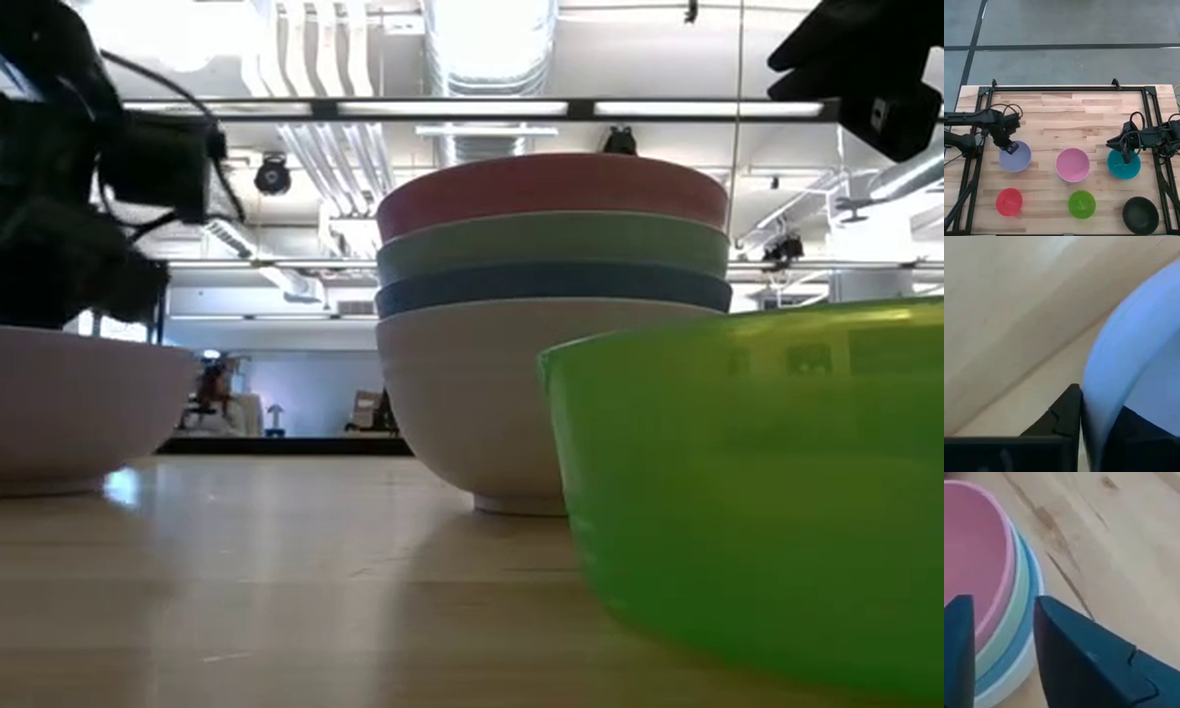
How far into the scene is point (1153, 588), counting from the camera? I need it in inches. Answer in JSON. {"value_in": 13.9}
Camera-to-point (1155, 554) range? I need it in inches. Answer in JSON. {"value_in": 14.4}
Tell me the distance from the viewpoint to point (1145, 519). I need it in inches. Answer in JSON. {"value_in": 15.1}
